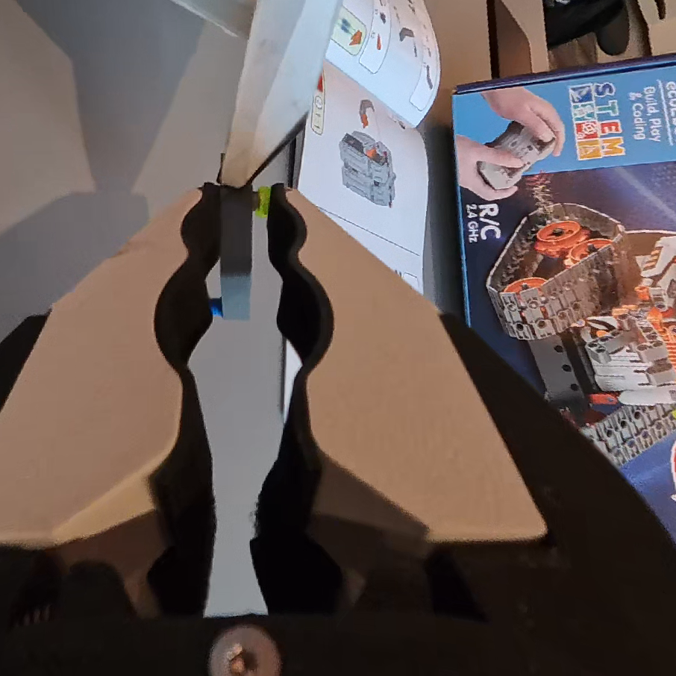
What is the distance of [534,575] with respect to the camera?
0.224 ft

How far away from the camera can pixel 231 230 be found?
0.139 m

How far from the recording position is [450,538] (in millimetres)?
70

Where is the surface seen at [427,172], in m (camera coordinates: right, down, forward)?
(0.051, -0.104, 0.367)

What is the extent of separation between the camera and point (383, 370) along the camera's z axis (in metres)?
0.088

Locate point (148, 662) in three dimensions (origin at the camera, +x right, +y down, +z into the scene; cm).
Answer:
(-1.6, 2.6, 5.3)

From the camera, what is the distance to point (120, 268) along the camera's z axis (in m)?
0.100

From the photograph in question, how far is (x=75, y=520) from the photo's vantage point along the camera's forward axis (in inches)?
2.59

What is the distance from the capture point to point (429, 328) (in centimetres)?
9.6

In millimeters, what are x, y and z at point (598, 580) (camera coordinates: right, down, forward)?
(25, 23, 69)

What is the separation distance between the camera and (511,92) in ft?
1.213

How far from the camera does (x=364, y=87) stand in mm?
325
